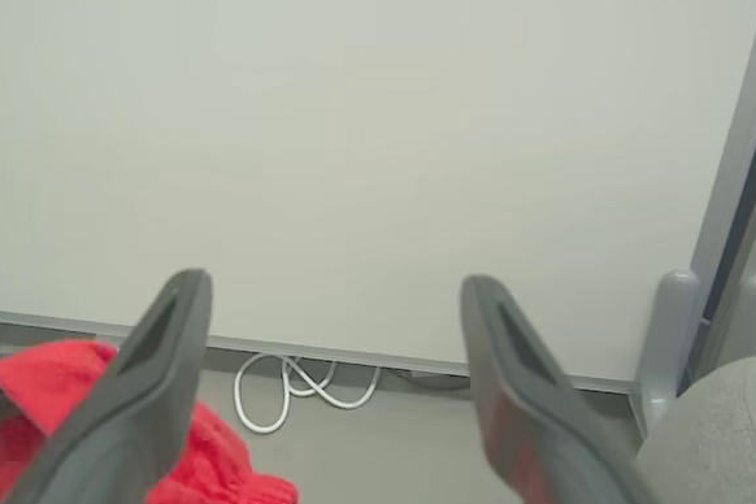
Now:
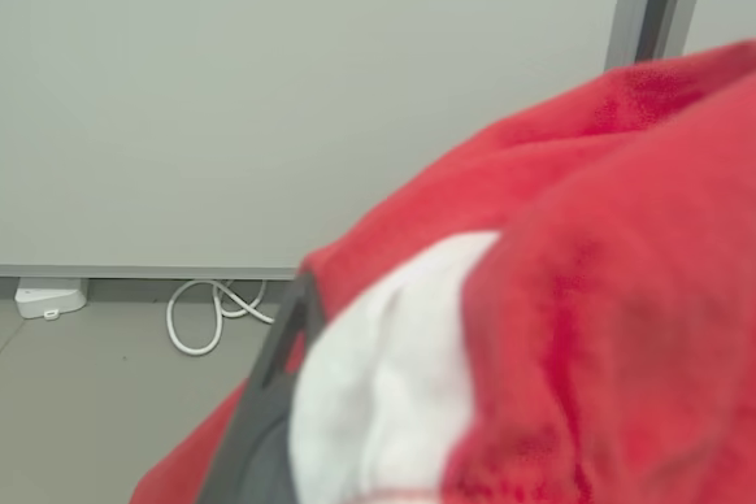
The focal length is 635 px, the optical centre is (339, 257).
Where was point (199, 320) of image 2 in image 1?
[266, 395]
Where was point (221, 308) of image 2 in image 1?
[289, 385]
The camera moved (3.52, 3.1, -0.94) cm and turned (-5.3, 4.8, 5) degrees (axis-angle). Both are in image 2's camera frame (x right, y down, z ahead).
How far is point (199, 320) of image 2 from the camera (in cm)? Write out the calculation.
In image 1: (266, 395)
Lens distortion: small
Corrected for the turn = (266, 395) rotated by (5.3, -4.8, -5) degrees = (223, 344)
Parallax in x = 223 - 199 = 24 px
Pixels from centre = 223 - 339 = -116 px
Depth = (focal length · move right - pixels from centre · move ahead) / parallax = (635 · 3.52 - (-116) · (-0.94)) / 24 = (2235.2 - 109.04) / 24 = 2126.16 / 24 = 88.6 cm
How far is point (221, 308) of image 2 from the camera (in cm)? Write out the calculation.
In image 1: (289, 385)
Lens distortion: small
Corrected for the turn = (289, 385) rotated by (5.3, -4.8, -5) degrees = (245, 332)
Parallax in x = 245 - 221 = 24 px
Pixels from centre = 245 - 339 = -94 px
Depth = (focal length · move right - pixels from centre · move ahead) / parallax = (635 · 3.52 - (-94) · (-0.94)) / 24 = (2235.2 - 88.36) / 24 = 2146.84 / 24 = 89.5 cm
